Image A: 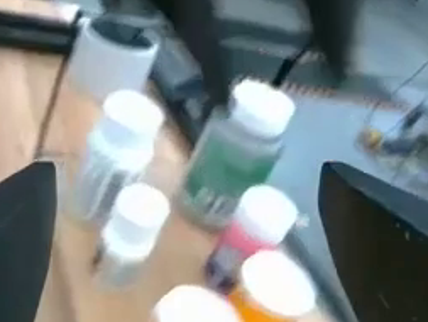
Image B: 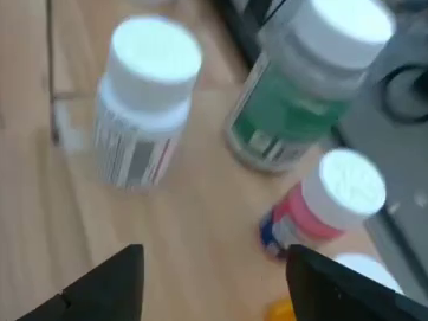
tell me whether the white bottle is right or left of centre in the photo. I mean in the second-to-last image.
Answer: Left
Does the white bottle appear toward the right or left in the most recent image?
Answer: Left
